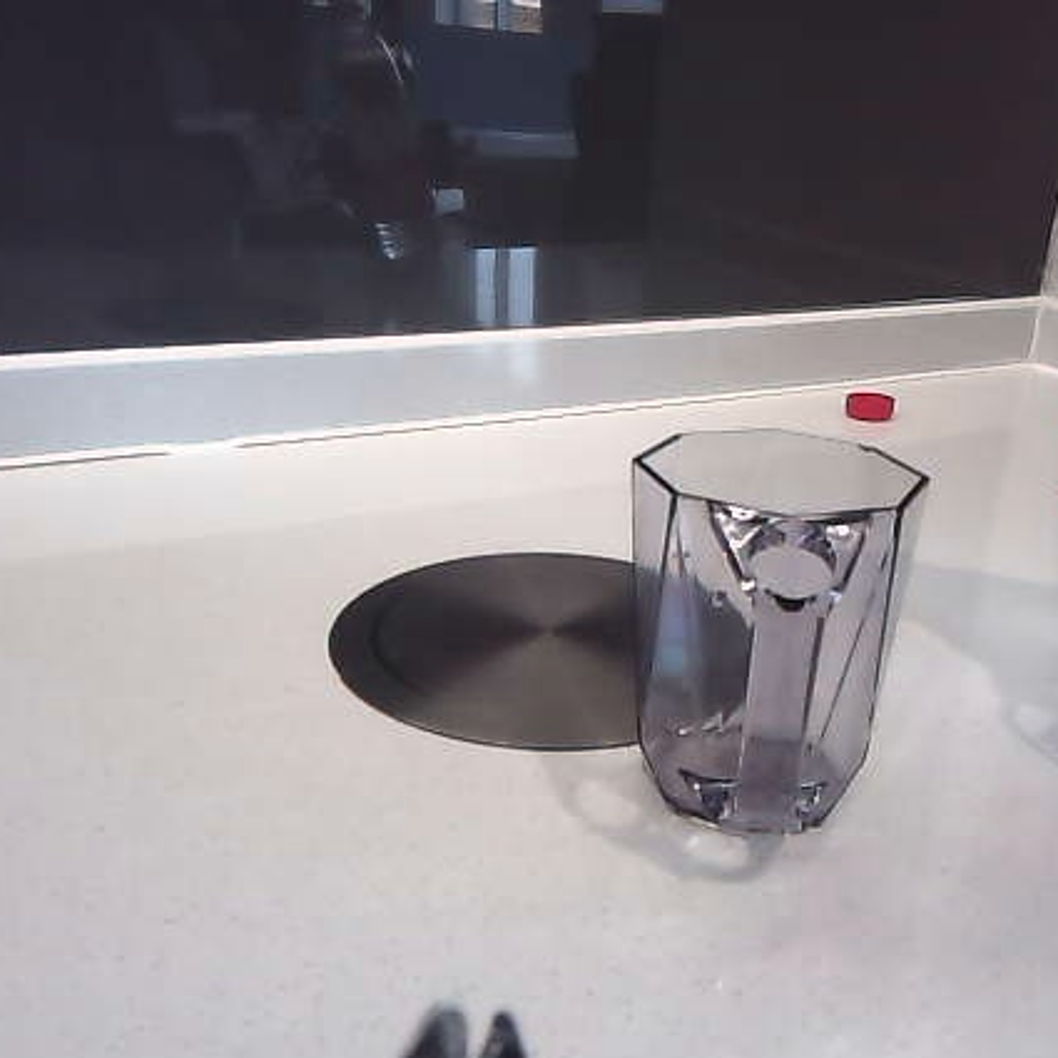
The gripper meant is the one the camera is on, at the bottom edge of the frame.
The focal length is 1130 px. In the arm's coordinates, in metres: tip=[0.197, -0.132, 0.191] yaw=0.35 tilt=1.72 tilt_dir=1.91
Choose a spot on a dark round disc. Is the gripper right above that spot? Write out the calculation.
Dark round disc: pixel (486, 648)
Going straight down, the gripper lands: below the picture
Error right in the picture ≈ -0.027 m
Error up in the picture ≈ 0.325 m
Picture right, in the arm's axes = (cos(yaw), sin(yaw)) = (cos(0.35), sin(0.35)) = (0.939, 0.343)
Picture up, in the arm's axes = (-sin(yaw), cos(yaw)) = (-0.343, 0.939)
Move = error right × picture right + error up × picture up = -0.027 × (0.939, 0.343) + 0.325 × (-0.343, 0.939) = (-0.137, 0.296) m
Goal = tip + move = (0.197, -0.132) + (-0.137, 0.296) = (0.060, 0.164) m
Length of the move = √((-0.137)² + 0.296²) = 0.326 m
Lined up (within 0.02 m)? 0.326 ≥ 0.02, so no
